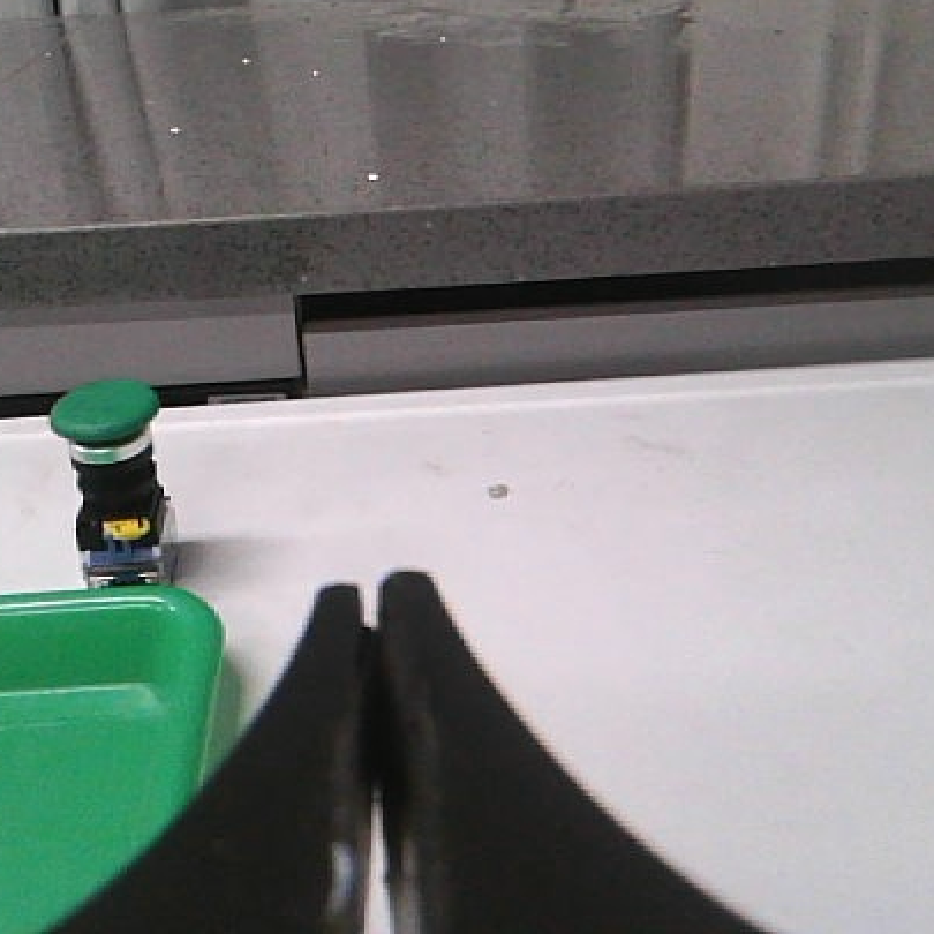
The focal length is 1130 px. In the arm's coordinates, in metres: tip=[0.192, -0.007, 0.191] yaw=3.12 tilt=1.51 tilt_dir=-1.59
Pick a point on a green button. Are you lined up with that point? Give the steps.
Green button: pixel (102, 413)
Going straight down, the gripper lands: below the image
Gap right in the image ≈ -0.104 m
Gap up in the image ≈ 0.262 m
Image right, in the arm's axes = (cos(yaw), sin(yaw)) = (cos(3.12), sin(3.12)) = (-1.000, 0.022)
Image up, in the arm's axes = (-sin(yaw), cos(yaw)) = (-0.022, -1.000)
Move = gap right × image right + gap up × image up = -0.104 × (-1.000, 0.022) + 0.262 × (-0.022, -1.000) = (0.098, -0.264) m
Goal = tip + move = (0.192, -0.007) + (0.098, -0.264) = (0.290, -0.271) m
Length of the move = √(0.098² + (-0.264)²) = 0.282 m
Lined up (within 0.02 m)? 0.282 ≥ 0.02, so no
